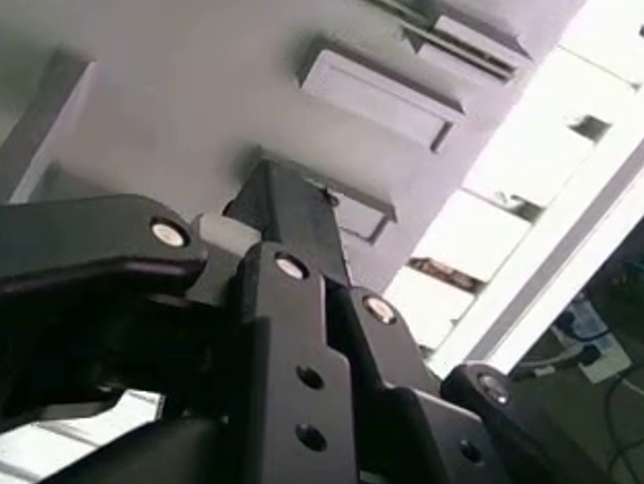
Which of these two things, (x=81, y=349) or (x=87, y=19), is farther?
(x=87, y=19)

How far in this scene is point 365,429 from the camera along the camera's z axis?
112mm

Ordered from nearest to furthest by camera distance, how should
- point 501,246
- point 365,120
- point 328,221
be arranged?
point 328,221 → point 365,120 → point 501,246

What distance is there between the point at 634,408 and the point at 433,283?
1296mm

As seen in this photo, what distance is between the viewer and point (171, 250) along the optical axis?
0.377 ft

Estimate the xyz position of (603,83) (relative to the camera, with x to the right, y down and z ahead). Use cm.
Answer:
(10.2, -5.8, 31.1)

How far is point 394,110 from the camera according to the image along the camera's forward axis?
11.47 inches

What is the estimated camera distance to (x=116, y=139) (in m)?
0.299

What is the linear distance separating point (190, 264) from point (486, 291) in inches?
10.07

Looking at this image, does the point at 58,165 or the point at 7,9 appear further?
the point at 58,165

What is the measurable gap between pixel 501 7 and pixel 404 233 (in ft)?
0.302

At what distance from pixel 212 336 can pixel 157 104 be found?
7.60 inches

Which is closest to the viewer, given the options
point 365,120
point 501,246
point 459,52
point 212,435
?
point 212,435

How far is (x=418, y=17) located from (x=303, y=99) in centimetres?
4.9

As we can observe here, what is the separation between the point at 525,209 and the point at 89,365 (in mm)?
256

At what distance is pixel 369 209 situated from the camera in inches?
12.28

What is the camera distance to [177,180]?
31.0 centimetres

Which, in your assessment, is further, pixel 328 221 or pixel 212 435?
pixel 328 221

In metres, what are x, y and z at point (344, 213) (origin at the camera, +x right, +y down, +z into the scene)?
(0.008, -0.011, 0.313)

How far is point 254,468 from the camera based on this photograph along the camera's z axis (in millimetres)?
78

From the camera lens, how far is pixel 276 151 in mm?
306

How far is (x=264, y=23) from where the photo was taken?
0.281 m

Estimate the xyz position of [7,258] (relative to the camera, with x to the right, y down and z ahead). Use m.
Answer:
(-0.037, 0.002, 0.092)
